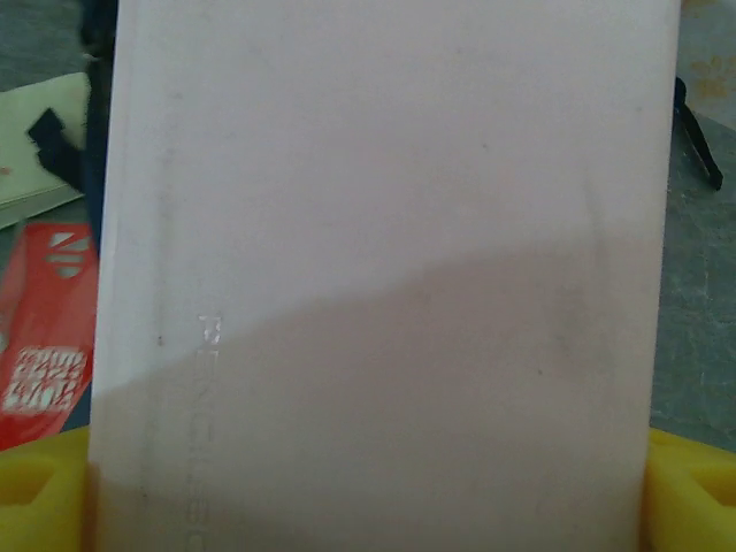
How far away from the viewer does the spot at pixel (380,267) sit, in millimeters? 64mm.
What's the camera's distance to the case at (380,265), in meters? 0.064m.
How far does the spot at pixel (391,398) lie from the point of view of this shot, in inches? 2.5in.
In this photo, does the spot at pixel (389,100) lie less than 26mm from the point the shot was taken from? No.
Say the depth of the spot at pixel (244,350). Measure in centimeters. 6.3cm.
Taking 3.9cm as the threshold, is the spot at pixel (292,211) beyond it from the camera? Yes.
